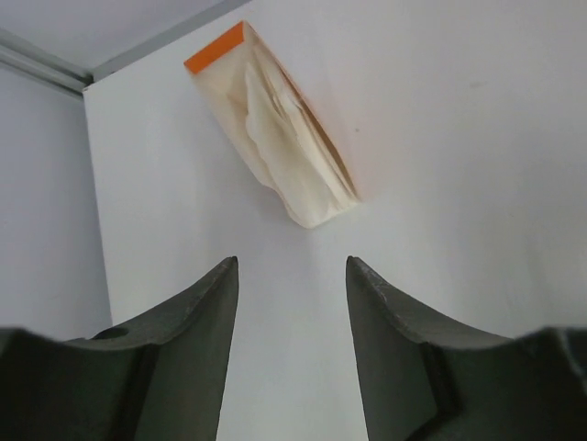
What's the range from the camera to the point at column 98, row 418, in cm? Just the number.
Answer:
5.1
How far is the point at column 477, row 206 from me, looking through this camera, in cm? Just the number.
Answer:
29.3
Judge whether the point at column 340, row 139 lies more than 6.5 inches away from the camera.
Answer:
yes
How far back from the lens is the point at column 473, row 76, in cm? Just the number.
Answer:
29.9
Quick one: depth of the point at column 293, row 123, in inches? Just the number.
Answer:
10.0
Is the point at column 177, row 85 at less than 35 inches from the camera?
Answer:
yes
